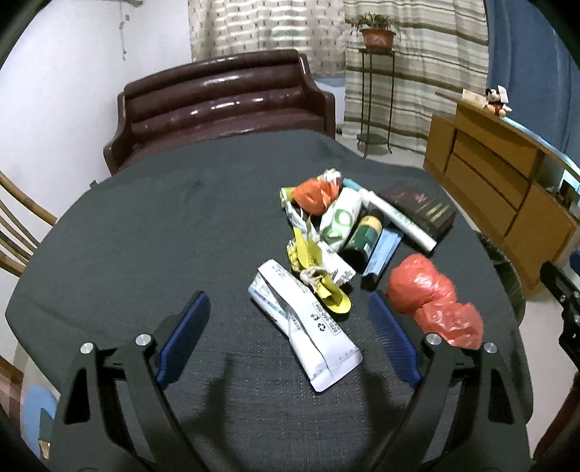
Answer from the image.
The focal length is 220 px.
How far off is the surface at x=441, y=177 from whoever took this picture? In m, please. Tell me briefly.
Seen from the camera, the surface at x=441, y=177 lies at a depth of 1.30 metres.
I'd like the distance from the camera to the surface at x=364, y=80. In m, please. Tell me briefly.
Seen from the camera, the surface at x=364, y=80 lies at a depth of 1.55 metres.
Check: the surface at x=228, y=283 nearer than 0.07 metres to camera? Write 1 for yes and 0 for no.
0
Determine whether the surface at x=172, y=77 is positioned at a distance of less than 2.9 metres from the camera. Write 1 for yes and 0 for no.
1
